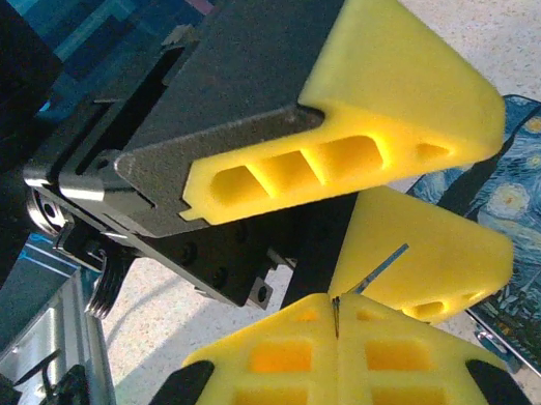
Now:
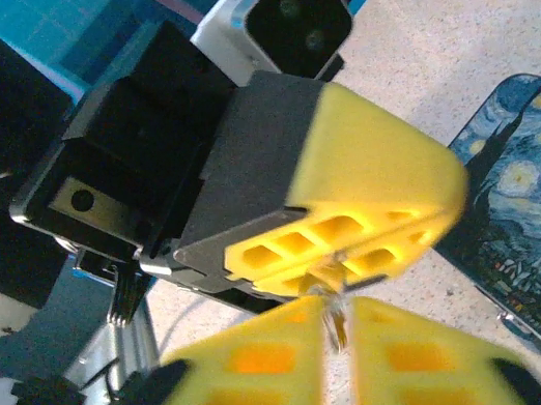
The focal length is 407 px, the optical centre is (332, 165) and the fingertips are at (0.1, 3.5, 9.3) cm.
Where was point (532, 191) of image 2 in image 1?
[522, 214]
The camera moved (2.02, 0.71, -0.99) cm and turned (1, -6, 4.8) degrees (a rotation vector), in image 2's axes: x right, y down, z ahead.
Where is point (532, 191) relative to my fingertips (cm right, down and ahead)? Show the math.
In image 1: (522, 214)
Lens distortion: small
Corrected for the turn = (522, 214) rotated by (-1, 6, -4.8) degrees = (581, 205)
Shift in x = 581 - 532 = 49 px
Pixels from centre = 581 - 332 = 249 px
Depth = (focal length * move right - pixels from centre * move ahead) / shift = (407 * 2.02 - 249 * (-0.99)) / 49 = (822.14 - (-246.51)) / 49 = 1068.65 / 49 = 21.8 cm
Right of the camera = (x - centre x) * depth / focal length = (532 - 332) * 21.8 / 407 = 10.7 cm
Down from the camera = (y - centre y) * depth / focal length = (191 - 165) * 21.8 / 407 = 1.4 cm
From the fingertips = (right, down, depth) - fingertips = (10.7, 1.4, 21.8) - (0.1, 3.5, 9.3) = (10.6, -2.1, 12.5) cm
Between the fingers? no
